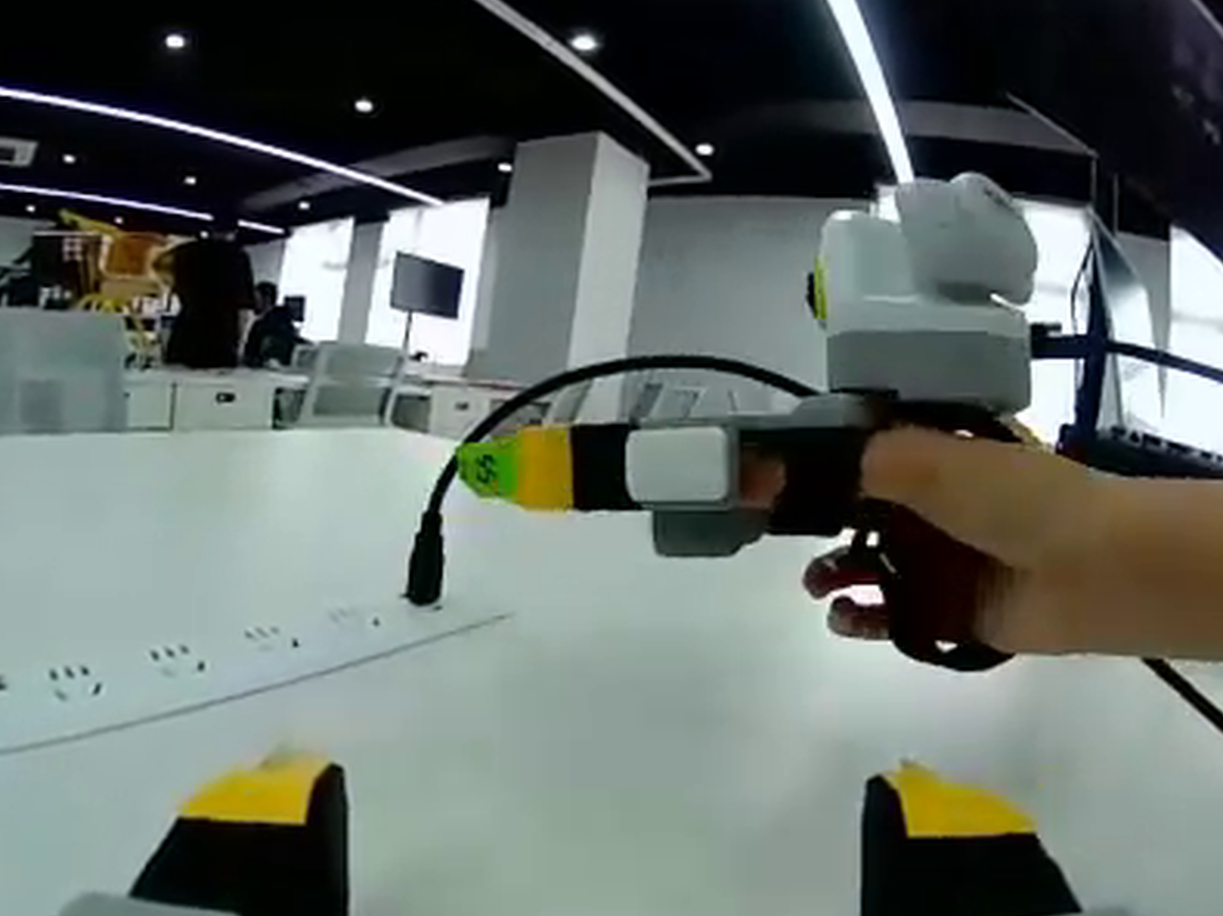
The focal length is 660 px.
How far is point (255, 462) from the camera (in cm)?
59.5
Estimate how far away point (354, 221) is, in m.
5.624
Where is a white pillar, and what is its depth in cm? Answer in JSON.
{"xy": [574, 224], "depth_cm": 404.4}
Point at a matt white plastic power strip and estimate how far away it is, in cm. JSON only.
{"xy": [140, 682], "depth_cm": 17.6}
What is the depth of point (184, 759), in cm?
14.6
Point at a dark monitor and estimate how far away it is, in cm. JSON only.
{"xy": [428, 286], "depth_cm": 397.2}
